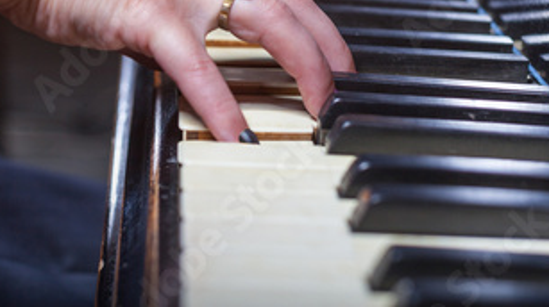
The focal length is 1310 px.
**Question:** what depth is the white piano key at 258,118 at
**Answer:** Approximately 469 mm

